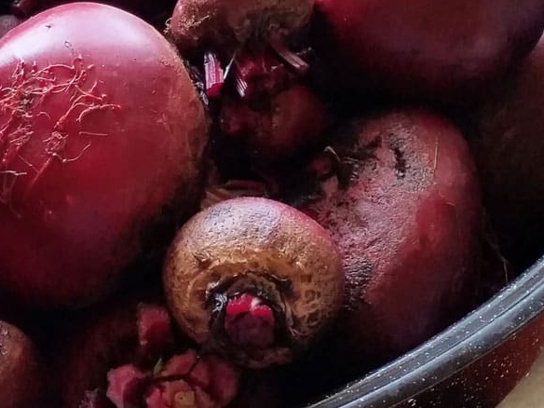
Query: what depth is the red beet at 74,152 at
(Unit: inches) Just the number.
Result: 22.1
